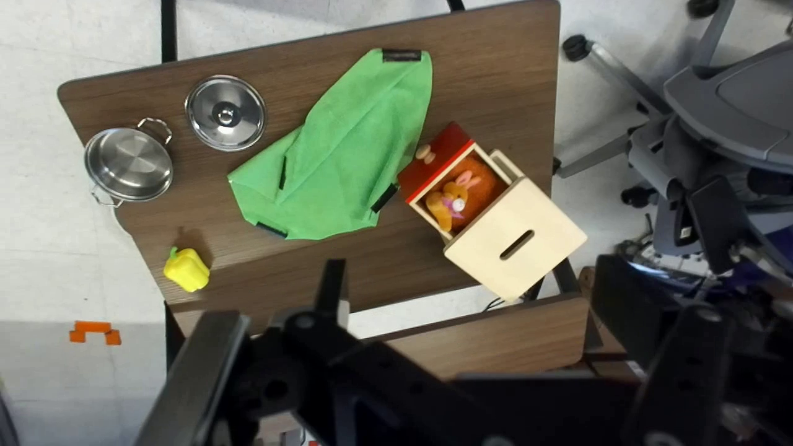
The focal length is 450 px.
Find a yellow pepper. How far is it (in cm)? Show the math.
Position in the image: (187, 271)
Opposite edges: (168, 255), (208, 283)
Apparent span = sqrt((208 - 168)^2 + (283 - 255)^2) = 49 px
Actual span: about 6.7 cm
Distance from the camera = focal length * actual span / apparent span = 450 * 6.7 / 49 = 61.5 cm
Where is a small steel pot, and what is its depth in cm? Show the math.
Position in the image: (128, 163)
Opposite edges: (123, 128), (140, 201)
Apparent span = sqrt((140 - 123)^2 + (201 - 128)^2) = 75 px
Actual span: about 9.4 cm
Distance from the camera = focal length * actual span / apparent span = 450 * 9.4 / 75 = 56.4 cm
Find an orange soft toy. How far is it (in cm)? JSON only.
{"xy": [439, 209], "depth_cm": 55.7}
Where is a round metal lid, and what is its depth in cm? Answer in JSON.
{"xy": [226, 113], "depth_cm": 57.9}
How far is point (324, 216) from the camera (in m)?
0.658
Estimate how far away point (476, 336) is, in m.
0.733
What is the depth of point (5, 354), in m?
1.530
